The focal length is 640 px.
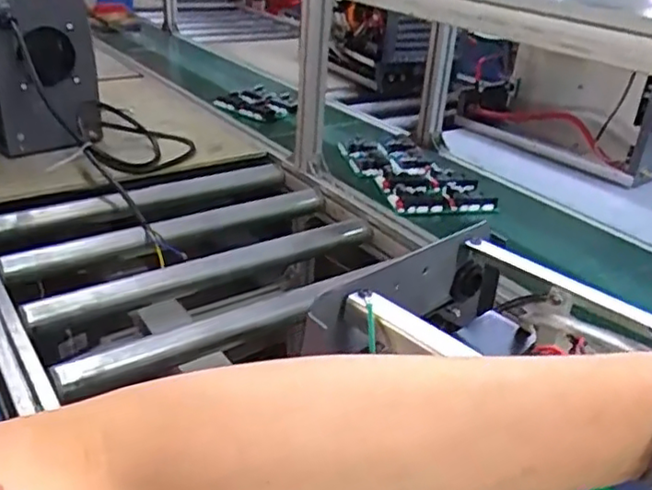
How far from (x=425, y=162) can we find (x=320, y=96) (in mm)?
269

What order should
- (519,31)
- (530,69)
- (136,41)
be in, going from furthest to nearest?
(136,41) > (530,69) > (519,31)

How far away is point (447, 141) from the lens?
5.035 ft

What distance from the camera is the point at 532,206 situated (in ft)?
3.945

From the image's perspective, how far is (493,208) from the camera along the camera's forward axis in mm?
1175

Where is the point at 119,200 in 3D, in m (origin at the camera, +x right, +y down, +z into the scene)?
(-0.388, -0.084, 1.195)

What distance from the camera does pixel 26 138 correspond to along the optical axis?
1285 mm

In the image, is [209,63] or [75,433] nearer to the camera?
[75,433]

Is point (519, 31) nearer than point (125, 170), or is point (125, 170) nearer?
point (519, 31)

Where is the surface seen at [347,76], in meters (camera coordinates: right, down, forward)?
(0.065, -0.503, 1.903)

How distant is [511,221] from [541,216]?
70 mm

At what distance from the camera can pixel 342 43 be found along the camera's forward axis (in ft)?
6.847

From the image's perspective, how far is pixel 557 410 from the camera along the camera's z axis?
221 millimetres

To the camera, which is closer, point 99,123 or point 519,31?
point 519,31

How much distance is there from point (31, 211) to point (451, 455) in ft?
3.493

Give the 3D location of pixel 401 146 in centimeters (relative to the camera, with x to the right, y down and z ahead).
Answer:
(16.7, -21.9, 141.7)

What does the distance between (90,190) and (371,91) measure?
101.9 cm

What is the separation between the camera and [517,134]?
62.10 inches

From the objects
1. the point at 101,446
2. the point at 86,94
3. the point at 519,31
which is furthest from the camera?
the point at 86,94

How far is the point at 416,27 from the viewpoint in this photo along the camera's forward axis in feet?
5.872

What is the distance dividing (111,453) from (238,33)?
9.175 ft

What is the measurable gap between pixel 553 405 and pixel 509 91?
1.531 m

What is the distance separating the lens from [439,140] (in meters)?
1.488
